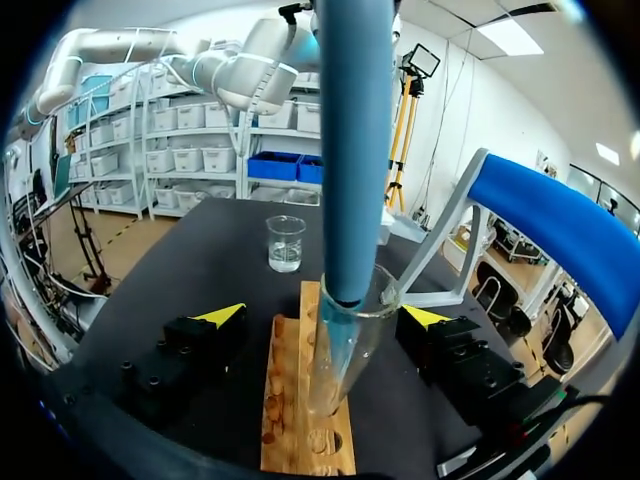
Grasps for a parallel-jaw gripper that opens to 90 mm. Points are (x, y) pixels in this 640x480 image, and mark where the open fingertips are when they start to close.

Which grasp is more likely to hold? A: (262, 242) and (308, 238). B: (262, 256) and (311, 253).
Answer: A

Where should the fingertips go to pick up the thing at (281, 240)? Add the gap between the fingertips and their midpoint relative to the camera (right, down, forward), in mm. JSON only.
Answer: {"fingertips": [[260, 238], [309, 241]], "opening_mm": 86, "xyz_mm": [-68, 10, 359]}

